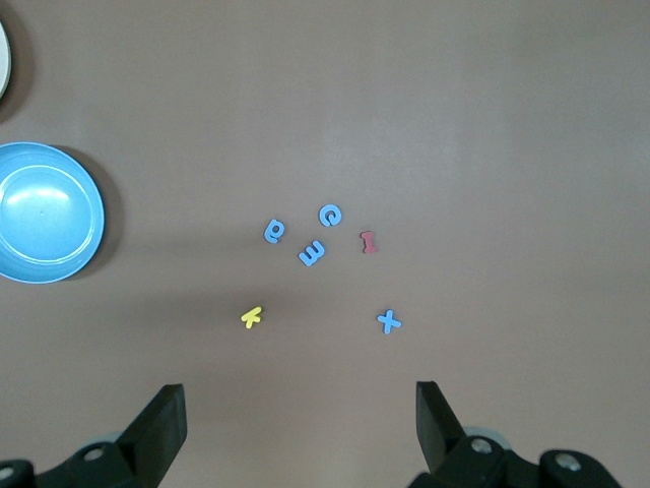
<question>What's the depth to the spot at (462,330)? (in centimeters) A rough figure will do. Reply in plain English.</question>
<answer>The spot at (462,330) is at a depth of 61 cm.</answer>
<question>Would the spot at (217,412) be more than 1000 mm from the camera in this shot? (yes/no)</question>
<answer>no</answer>
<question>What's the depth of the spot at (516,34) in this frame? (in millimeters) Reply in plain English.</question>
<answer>In camera coordinates, the spot at (516,34) has a depth of 556 mm.</answer>
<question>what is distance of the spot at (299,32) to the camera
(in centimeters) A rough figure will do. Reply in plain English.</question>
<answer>The spot at (299,32) sits 55 cm from the camera.</answer>
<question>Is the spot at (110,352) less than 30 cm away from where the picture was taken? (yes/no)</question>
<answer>no</answer>
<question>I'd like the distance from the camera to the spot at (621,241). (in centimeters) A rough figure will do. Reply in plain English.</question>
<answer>The distance from the camera to the spot at (621,241) is 60 cm.</answer>
